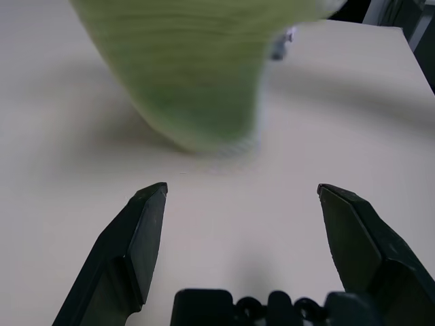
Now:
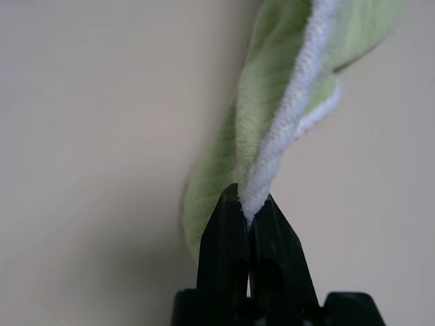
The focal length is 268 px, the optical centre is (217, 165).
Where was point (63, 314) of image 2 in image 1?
out of view
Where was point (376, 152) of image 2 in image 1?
[273, 196]
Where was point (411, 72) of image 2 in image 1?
[294, 135]
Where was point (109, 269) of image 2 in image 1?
out of view
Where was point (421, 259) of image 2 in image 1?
[321, 279]
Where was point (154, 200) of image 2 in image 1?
[68, 264]
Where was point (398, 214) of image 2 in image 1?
[297, 243]
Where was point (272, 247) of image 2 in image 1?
on the gripper
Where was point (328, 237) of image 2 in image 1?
[237, 273]
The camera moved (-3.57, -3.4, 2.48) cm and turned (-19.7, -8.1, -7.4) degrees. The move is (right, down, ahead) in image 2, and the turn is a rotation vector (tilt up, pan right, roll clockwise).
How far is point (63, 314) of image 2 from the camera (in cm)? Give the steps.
Match in image 1: out of view, so can't triangulate
Estimated depth: about 15.0 cm
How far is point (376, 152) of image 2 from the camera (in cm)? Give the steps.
Match in image 1: (273, 196)
Lens distortion: small
Corrected for the turn = (273, 196) rotated by (19.7, 8.1, 7.4) degrees = (317, 112)
Parallax in x = 317 - 376 = -59 px
Pixels from centre = 317 - 217 = 100 px
Depth = (focal length * move right - pixels from centre * move ahead) / parallax = (268 * (-3.57) - 100 * 2.48) / (-59) = (-956.76 - 248) / (-59) = -1204.76 / (-59) = 20.4 cm
